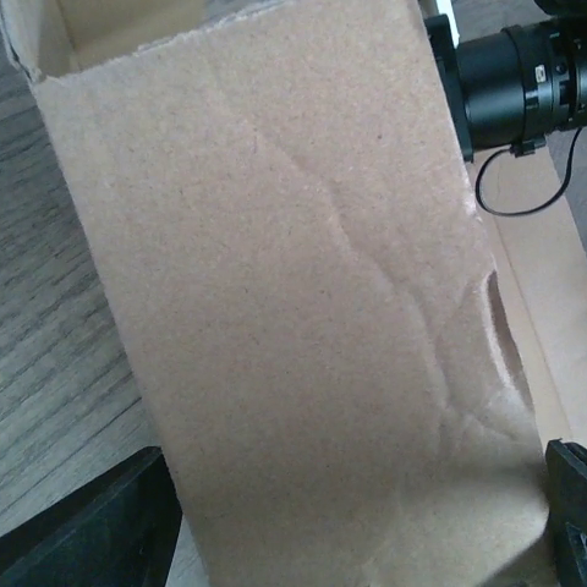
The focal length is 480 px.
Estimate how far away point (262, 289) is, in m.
0.082
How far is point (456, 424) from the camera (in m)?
0.087
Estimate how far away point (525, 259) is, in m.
0.358
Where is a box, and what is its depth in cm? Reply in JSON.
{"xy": [362, 354], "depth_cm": 8.5}
